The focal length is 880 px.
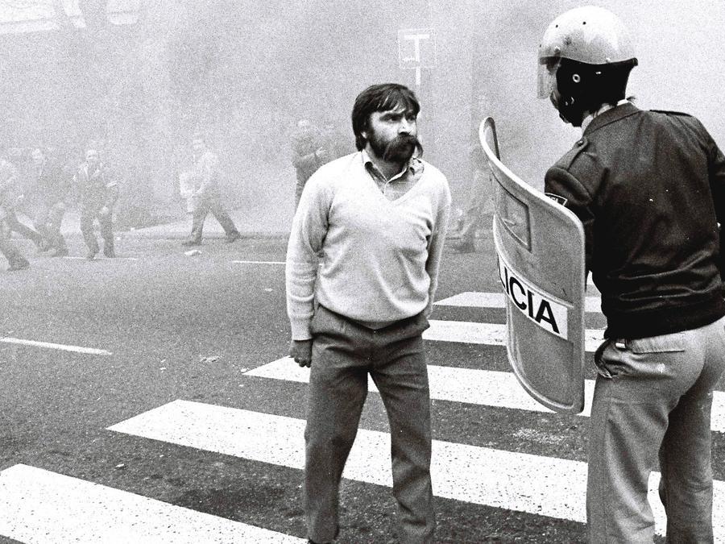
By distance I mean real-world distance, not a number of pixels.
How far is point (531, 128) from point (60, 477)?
769cm

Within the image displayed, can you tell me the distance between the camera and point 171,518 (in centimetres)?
311

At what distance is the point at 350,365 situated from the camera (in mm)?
2524

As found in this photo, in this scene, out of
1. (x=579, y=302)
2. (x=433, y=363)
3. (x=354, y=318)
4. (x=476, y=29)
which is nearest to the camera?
(x=579, y=302)

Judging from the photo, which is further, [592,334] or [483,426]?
[592,334]

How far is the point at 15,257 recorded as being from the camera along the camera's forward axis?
10425 millimetres

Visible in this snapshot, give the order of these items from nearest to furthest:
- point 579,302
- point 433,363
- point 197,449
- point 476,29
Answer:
point 579,302, point 197,449, point 433,363, point 476,29

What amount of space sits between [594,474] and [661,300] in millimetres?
421

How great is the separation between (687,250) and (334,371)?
1.07 m

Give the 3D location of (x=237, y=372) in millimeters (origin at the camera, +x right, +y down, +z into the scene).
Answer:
(-702, 566, 4959)

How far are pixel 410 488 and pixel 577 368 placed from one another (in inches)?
34.0

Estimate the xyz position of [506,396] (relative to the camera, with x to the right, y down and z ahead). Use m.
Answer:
(0.70, 0.60, 4.21)

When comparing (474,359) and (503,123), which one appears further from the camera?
(503,123)

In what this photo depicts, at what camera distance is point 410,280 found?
2.54m

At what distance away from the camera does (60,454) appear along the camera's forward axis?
3.84m

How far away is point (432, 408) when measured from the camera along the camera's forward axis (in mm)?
4157

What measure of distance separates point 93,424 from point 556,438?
2.17 m

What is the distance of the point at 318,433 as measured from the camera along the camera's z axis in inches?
101

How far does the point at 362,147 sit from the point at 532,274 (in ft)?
2.60

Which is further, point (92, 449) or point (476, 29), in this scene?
point (476, 29)

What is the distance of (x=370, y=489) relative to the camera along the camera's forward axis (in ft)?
10.7

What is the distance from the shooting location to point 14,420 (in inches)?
172

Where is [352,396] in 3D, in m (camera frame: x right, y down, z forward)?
(-0.03, 0.36, 2.56)
